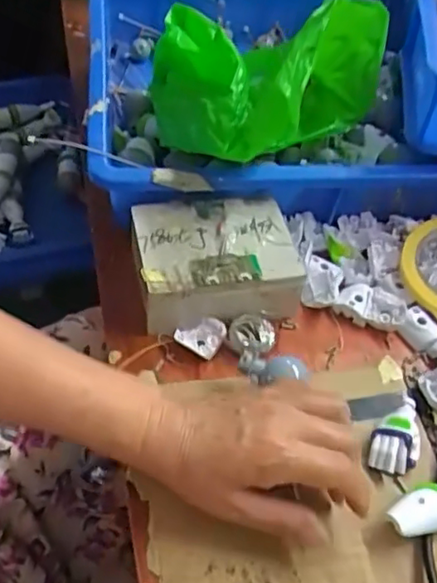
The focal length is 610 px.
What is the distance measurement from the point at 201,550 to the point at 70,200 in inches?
23.53

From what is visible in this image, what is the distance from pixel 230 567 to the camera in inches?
14.43

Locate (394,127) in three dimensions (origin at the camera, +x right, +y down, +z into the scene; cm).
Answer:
(16.4, -15.4, 56.1)

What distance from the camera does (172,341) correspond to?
45.9cm

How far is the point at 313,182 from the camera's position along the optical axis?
0.50m

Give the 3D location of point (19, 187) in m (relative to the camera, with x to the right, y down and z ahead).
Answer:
(-0.281, -0.147, 0.847)

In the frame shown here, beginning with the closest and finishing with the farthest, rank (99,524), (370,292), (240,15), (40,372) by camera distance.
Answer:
(40,372)
(370,292)
(99,524)
(240,15)

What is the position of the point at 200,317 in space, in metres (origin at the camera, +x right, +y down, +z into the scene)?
(-0.014, 0.019, 0.463)

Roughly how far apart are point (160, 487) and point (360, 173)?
0.947 feet

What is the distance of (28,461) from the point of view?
498 mm

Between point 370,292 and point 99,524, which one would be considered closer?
point 370,292

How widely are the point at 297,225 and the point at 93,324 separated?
0.20m

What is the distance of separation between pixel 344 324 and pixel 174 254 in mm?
151

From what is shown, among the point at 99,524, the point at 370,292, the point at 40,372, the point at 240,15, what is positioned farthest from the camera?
the point at 240,15

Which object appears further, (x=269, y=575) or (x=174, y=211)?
(x=174, y=211)

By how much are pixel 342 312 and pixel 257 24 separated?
1.417 ft

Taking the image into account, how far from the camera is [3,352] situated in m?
0.35

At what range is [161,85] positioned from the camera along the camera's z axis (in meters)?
0.54

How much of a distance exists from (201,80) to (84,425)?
0.31 m

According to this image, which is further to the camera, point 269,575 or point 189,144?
point 189,144

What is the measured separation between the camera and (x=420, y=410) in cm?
44.7

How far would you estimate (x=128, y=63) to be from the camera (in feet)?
2.30

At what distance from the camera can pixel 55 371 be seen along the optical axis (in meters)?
0.36
